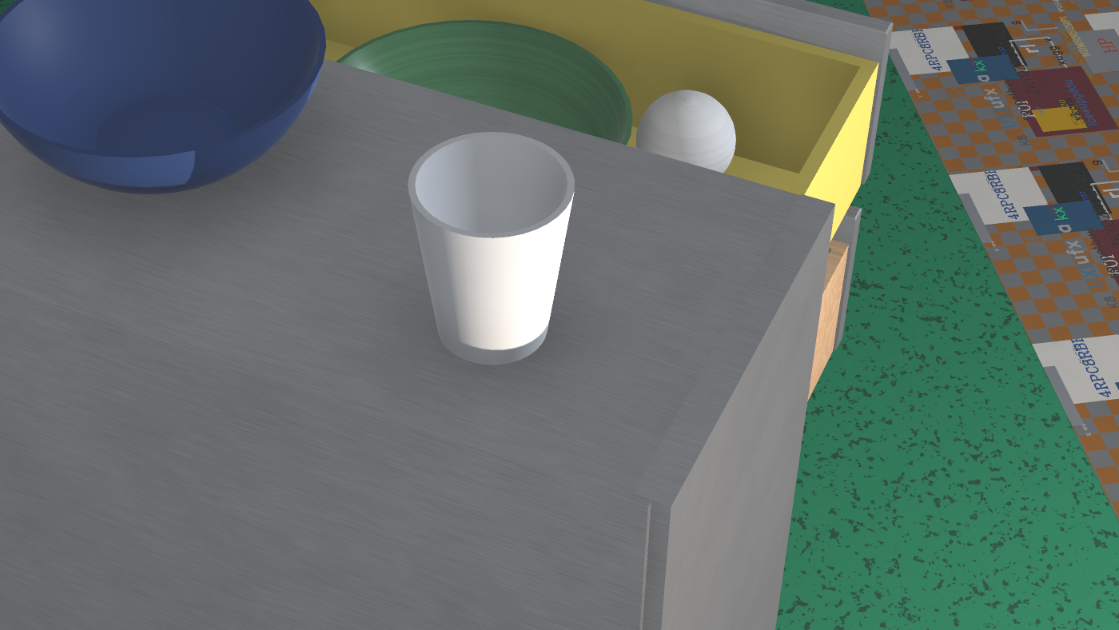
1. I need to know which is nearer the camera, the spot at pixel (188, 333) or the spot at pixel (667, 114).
spot at pixel (188, 333)
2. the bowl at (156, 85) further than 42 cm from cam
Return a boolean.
True
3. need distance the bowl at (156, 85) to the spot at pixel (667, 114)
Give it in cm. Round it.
29
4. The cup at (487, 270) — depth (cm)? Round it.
84
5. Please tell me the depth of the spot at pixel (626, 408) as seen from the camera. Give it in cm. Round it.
87
